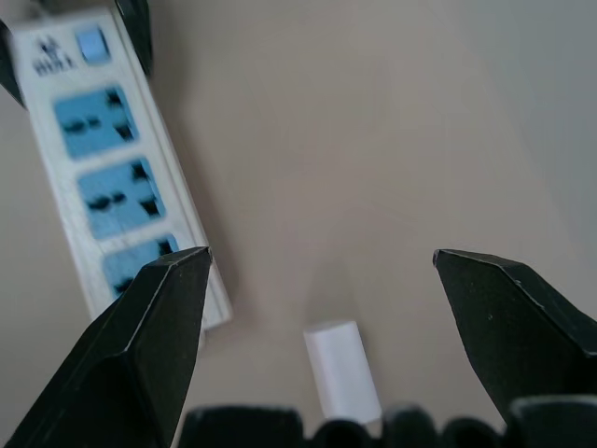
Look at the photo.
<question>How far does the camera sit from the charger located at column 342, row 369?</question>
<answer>Roughly 18.0cm.</answer>
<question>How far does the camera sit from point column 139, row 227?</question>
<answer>Roughly 17.7cm.</answer>
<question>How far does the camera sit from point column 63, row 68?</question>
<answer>Roughly 18.8cm.</answer>
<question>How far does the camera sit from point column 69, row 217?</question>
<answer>Roughly 17.1cm.</answer>
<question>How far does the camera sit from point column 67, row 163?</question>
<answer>Roughly 17.7cm.</answer>
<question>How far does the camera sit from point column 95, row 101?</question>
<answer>Roughly 18.7cm.</answer>
